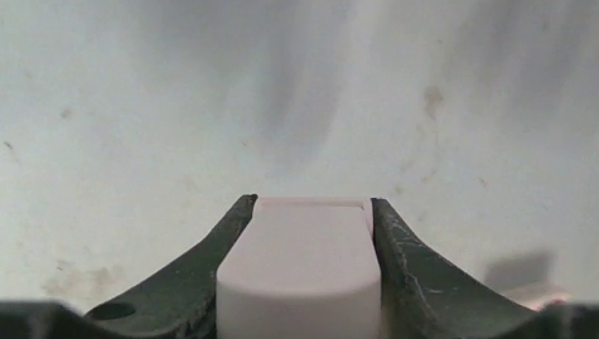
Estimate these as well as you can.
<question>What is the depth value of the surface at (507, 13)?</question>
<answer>8.9 in</answer>
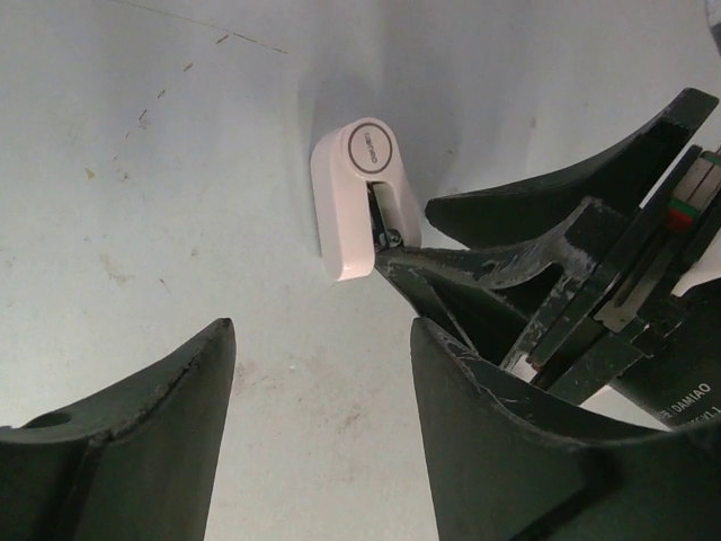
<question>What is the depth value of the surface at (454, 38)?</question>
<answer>9.9 in</answer>
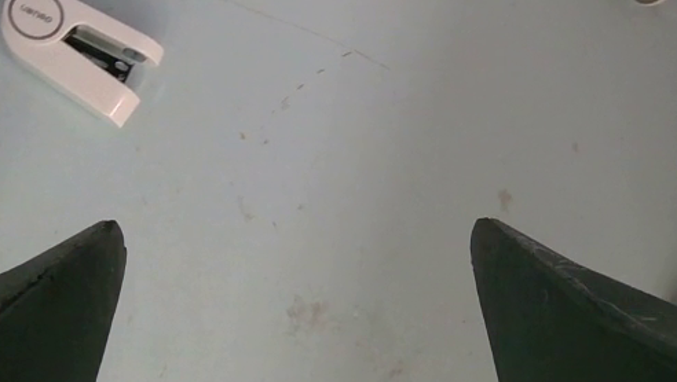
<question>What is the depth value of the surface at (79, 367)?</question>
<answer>4.7 in</answer>
